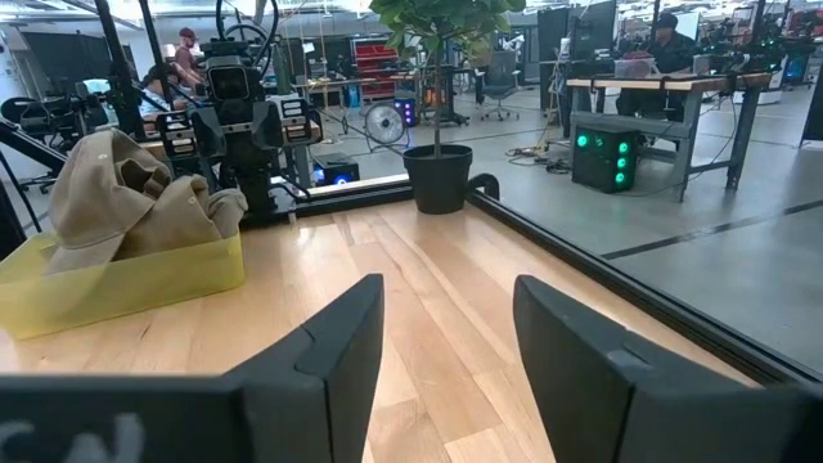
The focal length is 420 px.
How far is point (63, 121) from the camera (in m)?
2.295
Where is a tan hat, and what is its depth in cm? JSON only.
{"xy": [112, 179], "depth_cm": 45.3}
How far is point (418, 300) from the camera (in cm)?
42.5
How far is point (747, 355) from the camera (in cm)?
31.1
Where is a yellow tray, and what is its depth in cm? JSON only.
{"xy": [67, 300], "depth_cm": 44.8}
